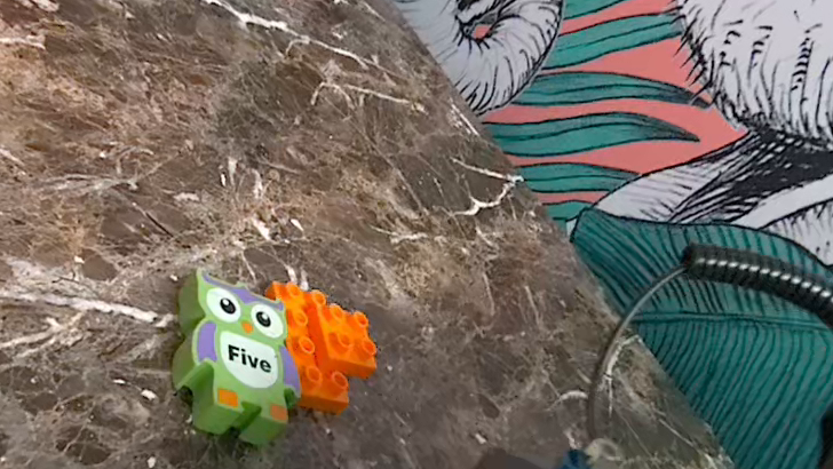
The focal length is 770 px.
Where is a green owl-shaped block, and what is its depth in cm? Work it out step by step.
Location: (233, 368)
Endpoints: (175, 352), (293, 364)
Apparent size = √((293 − 175)² + (364 − 352)²) = 119 px
True size ≈ 5.4 cm
Depth = focal length × true size ÷ apparent size = 770 × 5.4 ÷ 119 = 34.9 cm
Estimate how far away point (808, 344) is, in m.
0.67
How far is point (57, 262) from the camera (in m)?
0.32
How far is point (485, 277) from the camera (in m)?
0.57
